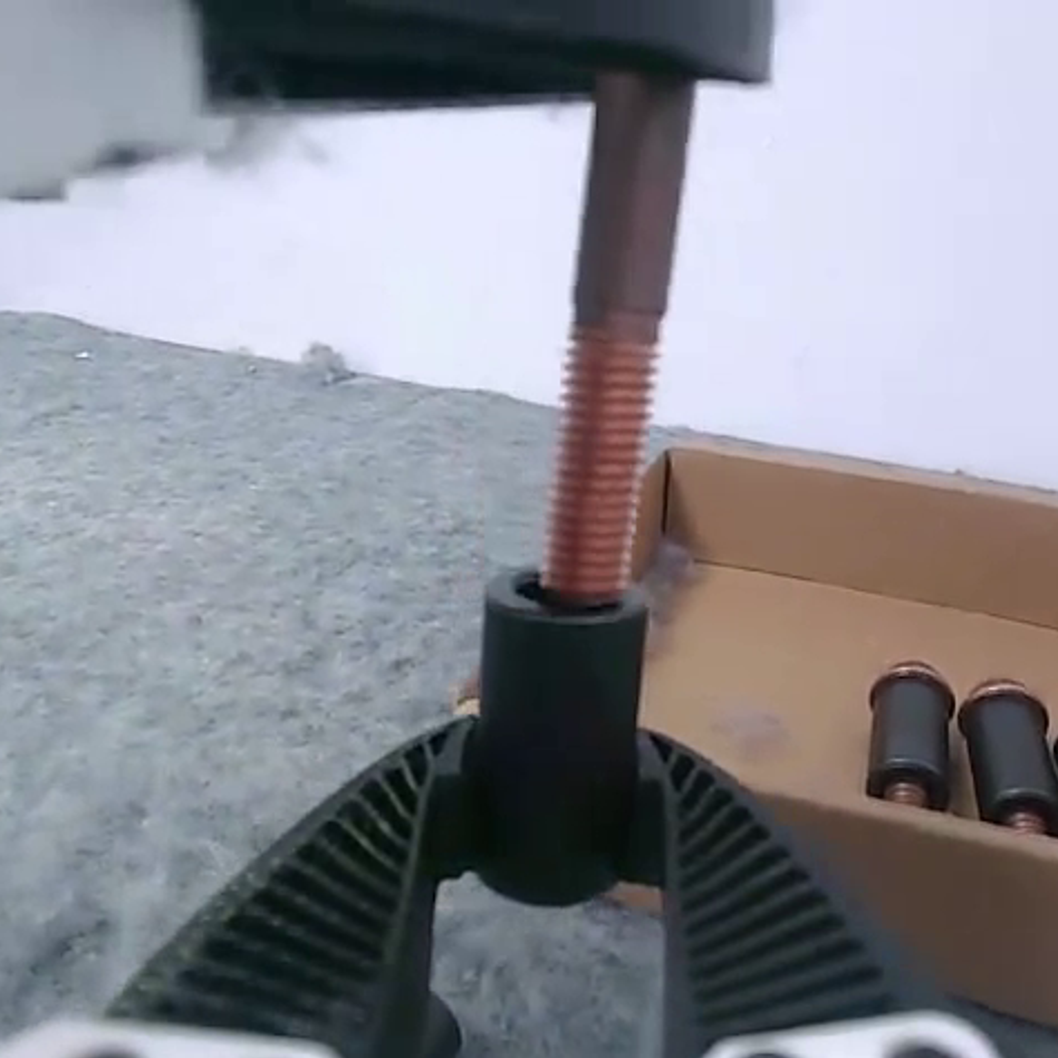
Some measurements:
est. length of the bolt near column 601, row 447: 55 mm.
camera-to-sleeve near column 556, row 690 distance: 108 mm.
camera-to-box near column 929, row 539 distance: 325 mm.
